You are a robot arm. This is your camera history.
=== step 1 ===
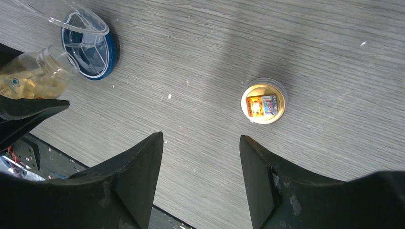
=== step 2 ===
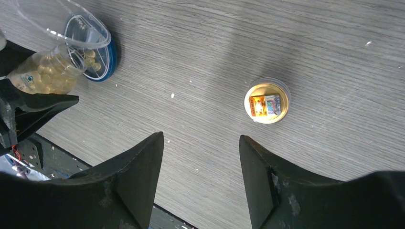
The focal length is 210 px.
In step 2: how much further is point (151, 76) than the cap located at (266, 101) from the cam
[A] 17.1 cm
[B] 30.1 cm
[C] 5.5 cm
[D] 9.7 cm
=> [C] 5.5 cm
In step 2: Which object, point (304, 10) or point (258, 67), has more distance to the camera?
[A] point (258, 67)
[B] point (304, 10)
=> [A] point (258, 67)
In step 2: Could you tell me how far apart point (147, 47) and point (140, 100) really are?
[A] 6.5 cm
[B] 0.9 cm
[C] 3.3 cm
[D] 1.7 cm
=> [A] 6.5 cm
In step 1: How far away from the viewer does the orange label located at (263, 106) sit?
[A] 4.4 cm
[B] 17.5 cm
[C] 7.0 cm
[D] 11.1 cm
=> [B] 17.5 cm
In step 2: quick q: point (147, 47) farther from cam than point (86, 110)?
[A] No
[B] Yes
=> [A] No
